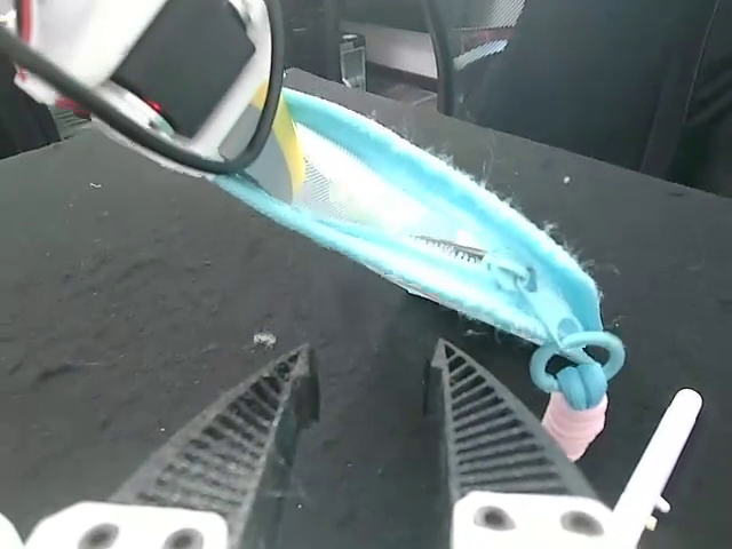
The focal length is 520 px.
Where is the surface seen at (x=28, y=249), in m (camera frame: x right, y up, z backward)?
(-0.252, 0.013, -0.397)

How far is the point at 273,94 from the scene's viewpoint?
14.3 cm

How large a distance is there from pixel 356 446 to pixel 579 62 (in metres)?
0.581

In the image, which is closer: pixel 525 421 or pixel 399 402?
pixel 525 421

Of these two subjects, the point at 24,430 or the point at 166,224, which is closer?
the point at 24,430

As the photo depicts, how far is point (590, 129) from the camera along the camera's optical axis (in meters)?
0.669

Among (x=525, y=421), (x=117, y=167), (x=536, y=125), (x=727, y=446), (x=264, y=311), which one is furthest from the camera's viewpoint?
(x=536, y=125)

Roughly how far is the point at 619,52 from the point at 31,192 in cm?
63.7

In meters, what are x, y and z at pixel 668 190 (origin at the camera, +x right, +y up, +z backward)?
(0.229, 0.057, -0.387)

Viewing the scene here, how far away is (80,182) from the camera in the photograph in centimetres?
47.1

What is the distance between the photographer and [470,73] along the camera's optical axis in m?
0.784

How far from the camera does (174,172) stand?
0.474m

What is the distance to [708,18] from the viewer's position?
1.750ft

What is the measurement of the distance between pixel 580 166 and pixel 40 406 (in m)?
0.410

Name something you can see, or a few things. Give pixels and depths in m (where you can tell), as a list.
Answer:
- zip slider [515, 276]
- white pen [658, 459]: 0.229 m

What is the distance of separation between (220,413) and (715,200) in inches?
15.74

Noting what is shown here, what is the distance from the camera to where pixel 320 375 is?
11.24 inches

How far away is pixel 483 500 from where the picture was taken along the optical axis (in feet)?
0.260
